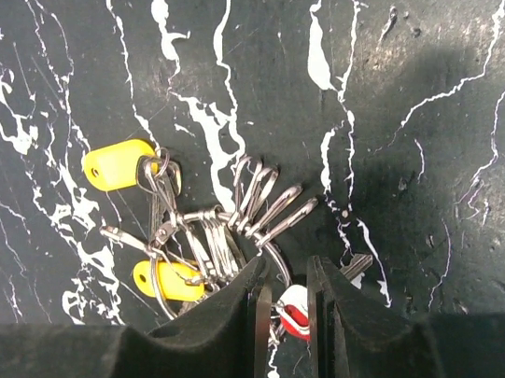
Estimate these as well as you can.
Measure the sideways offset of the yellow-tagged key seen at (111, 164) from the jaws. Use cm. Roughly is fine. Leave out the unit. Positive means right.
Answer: -9
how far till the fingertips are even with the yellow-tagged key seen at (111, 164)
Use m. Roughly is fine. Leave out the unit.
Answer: 0.06
